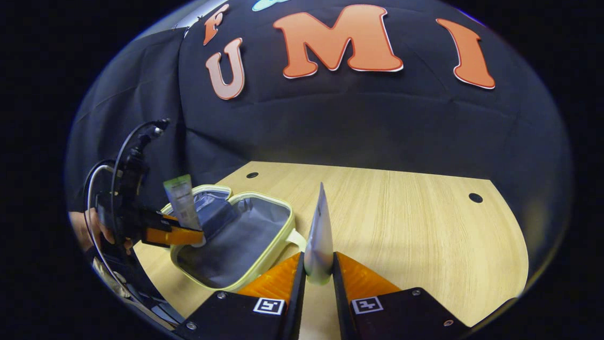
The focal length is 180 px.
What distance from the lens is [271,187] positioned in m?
0.589

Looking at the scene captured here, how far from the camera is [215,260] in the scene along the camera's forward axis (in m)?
0.309

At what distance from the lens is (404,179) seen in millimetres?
500

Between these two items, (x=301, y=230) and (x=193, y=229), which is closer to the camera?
(x=193, y=229)

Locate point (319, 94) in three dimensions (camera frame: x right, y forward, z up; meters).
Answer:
(0.051, 0.483, 0.267)

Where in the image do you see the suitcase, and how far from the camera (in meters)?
(271, 250), 0.266 meters

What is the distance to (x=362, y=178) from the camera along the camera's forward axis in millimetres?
550

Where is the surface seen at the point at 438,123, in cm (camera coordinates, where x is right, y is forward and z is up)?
(39.2, 36.3, 16.4)

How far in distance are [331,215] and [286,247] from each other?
0.487ft

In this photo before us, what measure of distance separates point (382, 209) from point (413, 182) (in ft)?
0.613

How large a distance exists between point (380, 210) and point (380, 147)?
0.241 metres

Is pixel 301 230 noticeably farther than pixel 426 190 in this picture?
No

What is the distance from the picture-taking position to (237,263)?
30.7cm

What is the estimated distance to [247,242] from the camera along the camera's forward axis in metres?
0.368

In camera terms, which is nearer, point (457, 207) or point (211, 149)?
point (457, 207)

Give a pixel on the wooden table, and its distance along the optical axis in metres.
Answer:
(410, 223), 0.329 metres

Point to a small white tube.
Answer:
(319, 234)

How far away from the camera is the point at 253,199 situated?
0.454 m

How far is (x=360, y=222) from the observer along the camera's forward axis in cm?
37.3

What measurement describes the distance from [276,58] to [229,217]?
0.577 m
